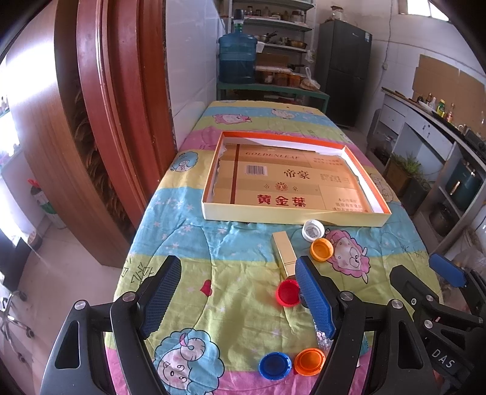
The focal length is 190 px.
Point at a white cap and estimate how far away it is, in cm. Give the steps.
Location: (313, 230)
Edge pixels: (307, 220), (317, 239)
Apparent span = √((317 − 307)² + (239 − 220)²) = 21 px
Real span ≈ 2.9 cm
Distance from the camera = focal length × real span ÷ apparent span = 190 × 2.9 ÷ 21 = 26.2 cm
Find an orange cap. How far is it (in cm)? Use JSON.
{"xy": [321, 249], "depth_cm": 22.4}
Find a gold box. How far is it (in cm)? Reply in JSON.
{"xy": [283, 251], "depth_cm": 21.1}
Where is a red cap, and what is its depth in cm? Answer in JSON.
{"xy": [287, 293], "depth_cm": 18.2}
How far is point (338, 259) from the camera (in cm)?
21.9
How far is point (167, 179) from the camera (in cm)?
32.2
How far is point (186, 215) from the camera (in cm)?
26.1
